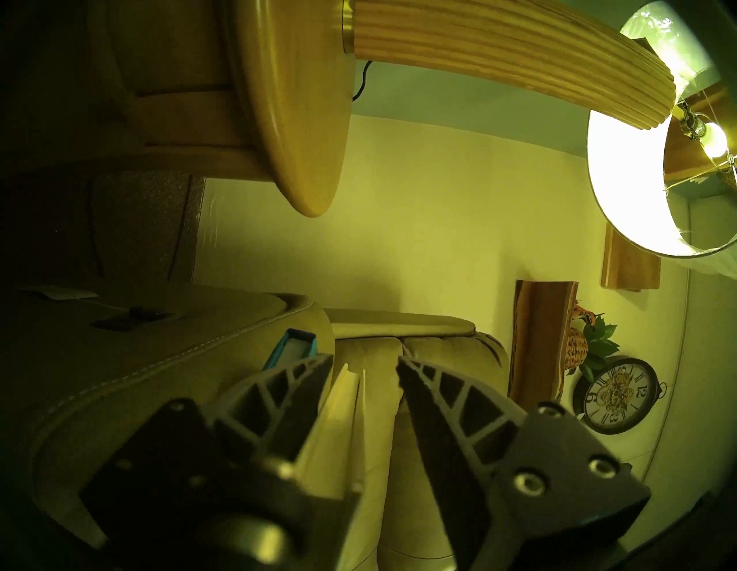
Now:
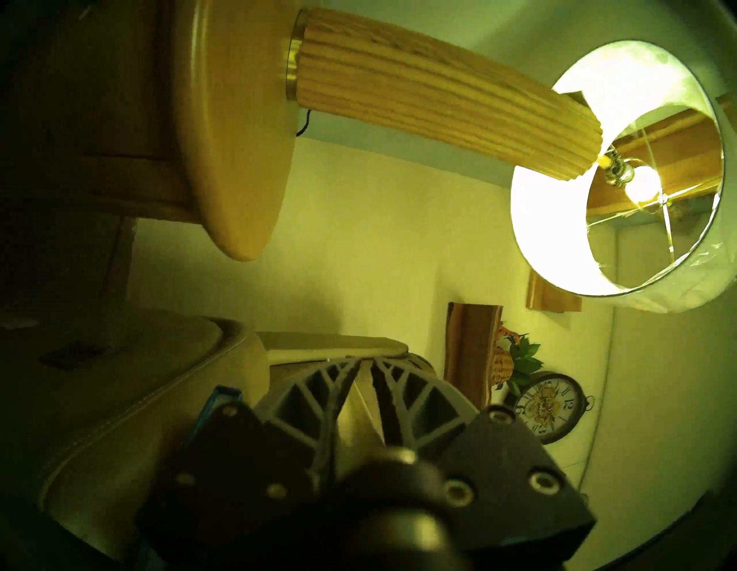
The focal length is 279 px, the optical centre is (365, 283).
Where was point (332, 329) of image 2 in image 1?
[395, 308]
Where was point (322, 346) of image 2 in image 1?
[386, 322]
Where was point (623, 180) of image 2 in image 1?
[697, 134]
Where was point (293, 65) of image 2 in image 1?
[348, 14]
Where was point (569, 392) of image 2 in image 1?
[643, 379]
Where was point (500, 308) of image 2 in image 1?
[575, 284]
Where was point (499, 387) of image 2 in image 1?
[571, 372]
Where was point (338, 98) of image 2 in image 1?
[398, 42]
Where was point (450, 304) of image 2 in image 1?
[519, 282]
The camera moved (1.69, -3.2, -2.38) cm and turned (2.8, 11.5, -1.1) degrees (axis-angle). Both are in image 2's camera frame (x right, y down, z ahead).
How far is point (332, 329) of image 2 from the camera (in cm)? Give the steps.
Match in image 1: (395, 308)
Lens distortion: small
With the camera's turn undone = (395, 308) rotated by (-2.8, -11.5, 1.1) degrees = (338, 322)
Shift in y = 322 − 329 = -7 px, too small to triangulate
Estimated depth ≈ 111.5 cm
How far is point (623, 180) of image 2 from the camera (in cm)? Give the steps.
Match in image 1: (697, 134)
Lens distortion: too large to triangulate
Estimated depth ≈ 40.8 cm
